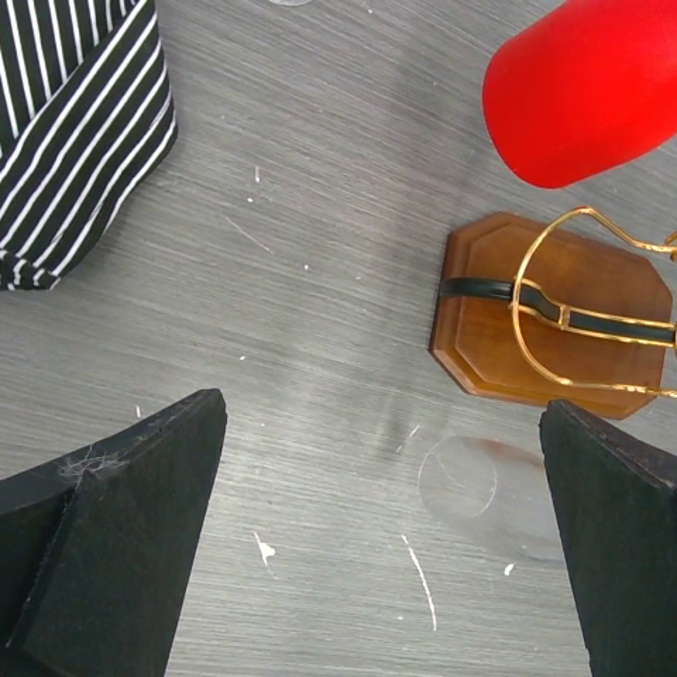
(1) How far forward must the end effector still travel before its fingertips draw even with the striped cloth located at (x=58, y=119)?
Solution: 0.195 m
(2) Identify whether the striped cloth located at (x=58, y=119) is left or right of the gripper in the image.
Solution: left
